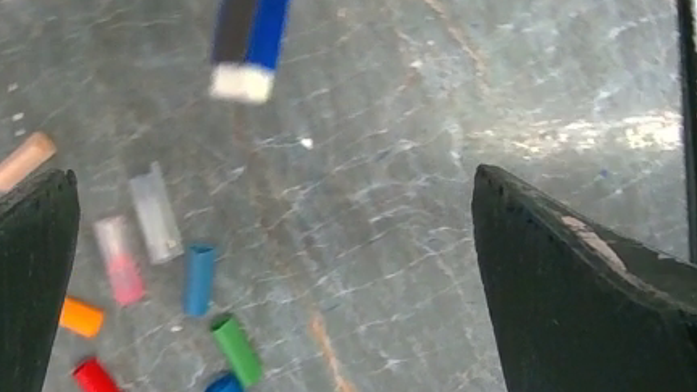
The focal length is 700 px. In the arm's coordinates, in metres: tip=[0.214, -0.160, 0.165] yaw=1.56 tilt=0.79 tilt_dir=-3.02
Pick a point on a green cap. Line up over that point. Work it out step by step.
Green cap: pixel (229, 337)
Spot straight below the gripper: (322, 103)
Error right in the image ≈ -0.041 m
Error up in the image ≈ -0.105 m
Image right, in the arm's axes = (cos(yaw), sin(yaw)) = (cos(1.56), sin(1.56)) = (0.011, 1.000)
Image up, in the arm's axes = (-sin(yaw), cos(yaw)) = (-1.000, 0.011)
Move = error right * image right + error up * image up = -0.041 * (0.011, 1.000) + (-0.105) * (-1.000, 0.011) = (0.105, -0.042) m
Target = tip + move = (0.214, -0.160) + (0.105, -0.042) = (0.319, -0.202) m
Length of the move = sqrt(0.105^2 + (-0.042)^2) = 0.113 m
Lined up already (within 0.02 m)? 0.113 >= 0.02, so no
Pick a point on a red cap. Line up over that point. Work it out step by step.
Red cap: pixel (92, 378)
Spot straight below the gripper: (322, 103)
Error right in the image ≈ -0.106 m
Error up in the image ≈ -0.128 m
Image right, in the arm's axes = (cos(yaw), sin(yaw)) = (cos(1.56), sin(1.56)) = (0.011, 1.000)
Image up, in the arm's axes = (-sin(yaw), cos(yaw)) = (-1.000, 0.011)
Move = error right * image right + error up * image up = -0.106 * (0.011, 1.000) + (-0.128) * (-1.000, 0.011) = (0.127, -0.107) m
Target = tip + move = (0.214, -0.160) + (0.127, -0.107) = (0.341, -0.267) m
Length of the move = sqrt(0.127^2 + (-0.107)^2) = 0.166 m
Lined up already (within 0.02 m)? 0.166 >= 0.02, so no
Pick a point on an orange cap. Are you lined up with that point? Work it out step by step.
Orange cap: pixel (83, 316)
Spot straight below the gripper: (322, 103)
Error right in the image ≈ -0.109 m
Error up in the image ≈ -0.099 m
Image right, in the arm's axes = (cos(yaw), sin(yaw)) = (cos(1.56), sin(1.56)) = (0.011, 1.000)
Image up, in the arm's axes = (-sin(yaw), cos(yaw)) = (-1.000, 0.011)
Move = error right * image right + error up * image up = -0.109 * (0.011, 1.000) + (-0.099) * (-1.000, 0.011) = (0.098, -0.110) m
Target = tip + move = (0.214, -0.160) + (0.098, -0.110) = (0.312, -0.270) m
Length of the move = sqrt(0.098^2 + (-0.110)^2) = 0.147 m
Lined up (within 0.02 m)? 0.147 >= 0.02, so no
